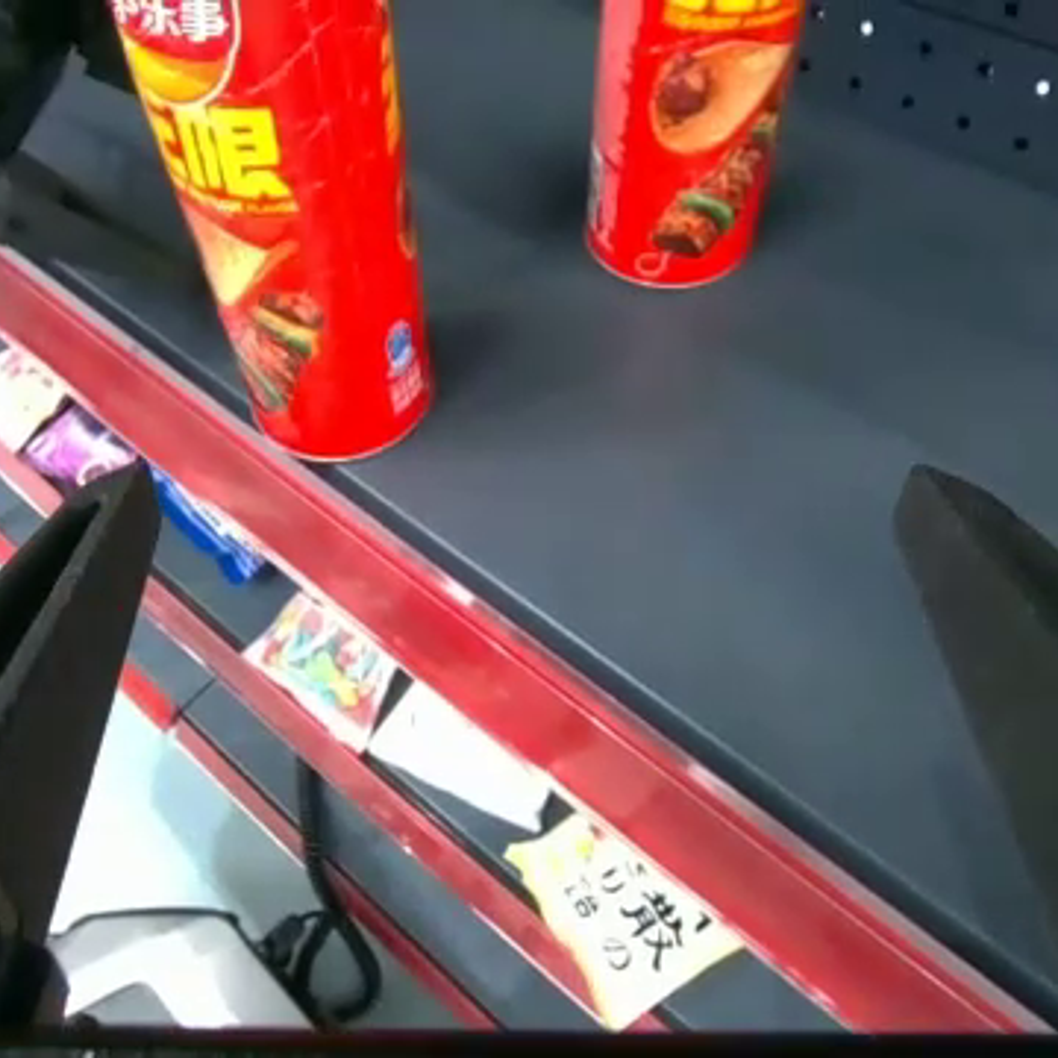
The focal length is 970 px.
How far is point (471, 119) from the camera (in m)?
0.45
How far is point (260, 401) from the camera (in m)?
0.32
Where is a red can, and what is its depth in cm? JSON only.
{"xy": [692, 54], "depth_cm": 28.8}
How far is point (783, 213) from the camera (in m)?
0.39
